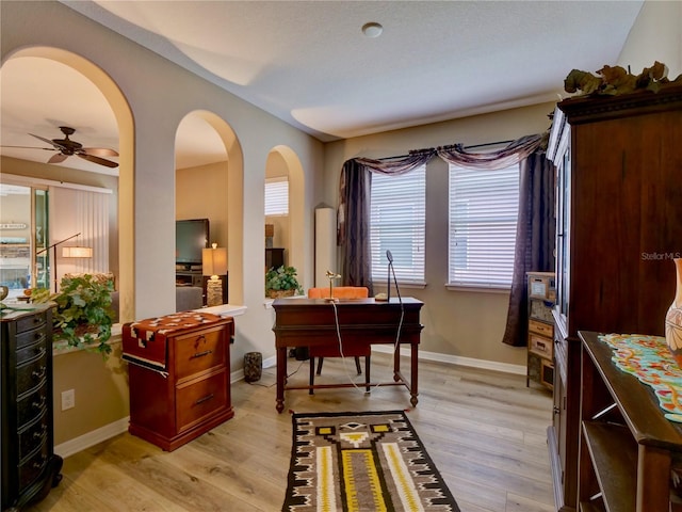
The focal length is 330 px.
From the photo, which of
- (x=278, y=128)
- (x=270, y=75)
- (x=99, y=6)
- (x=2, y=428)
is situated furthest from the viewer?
(x=278, y=128)

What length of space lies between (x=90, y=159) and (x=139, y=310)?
2.82 meters

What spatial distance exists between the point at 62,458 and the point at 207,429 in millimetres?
809

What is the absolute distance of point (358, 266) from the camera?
4.18 metres

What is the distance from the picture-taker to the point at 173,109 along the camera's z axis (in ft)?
8.58

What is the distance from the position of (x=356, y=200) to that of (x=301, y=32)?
2159mm

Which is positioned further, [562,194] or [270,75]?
[270,75]

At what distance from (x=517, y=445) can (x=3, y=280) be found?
726cm

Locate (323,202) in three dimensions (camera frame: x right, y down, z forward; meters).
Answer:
(-0.24, -0.75, 4.57)

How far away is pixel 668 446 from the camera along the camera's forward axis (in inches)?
24.6

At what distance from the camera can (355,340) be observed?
2.66 meters

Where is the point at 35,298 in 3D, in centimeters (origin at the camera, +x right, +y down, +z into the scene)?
(-182, 25, 195)

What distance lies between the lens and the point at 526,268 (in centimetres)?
326

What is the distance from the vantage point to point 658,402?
2.49 ft

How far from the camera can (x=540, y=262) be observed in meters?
3.23

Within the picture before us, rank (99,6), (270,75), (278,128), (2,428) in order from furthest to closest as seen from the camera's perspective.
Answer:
(278,128) → (270,75) → (99,6) → (2,428)

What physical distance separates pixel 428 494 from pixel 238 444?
4.01 feet

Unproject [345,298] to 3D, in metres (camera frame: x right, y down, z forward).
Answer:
(0.04, 0.38, 3.00)

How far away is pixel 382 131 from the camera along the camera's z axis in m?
4.14

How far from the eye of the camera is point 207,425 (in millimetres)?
2305

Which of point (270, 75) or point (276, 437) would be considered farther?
point (270, 75)

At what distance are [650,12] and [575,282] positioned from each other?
1764mm

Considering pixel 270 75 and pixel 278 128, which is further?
pixel 278 128
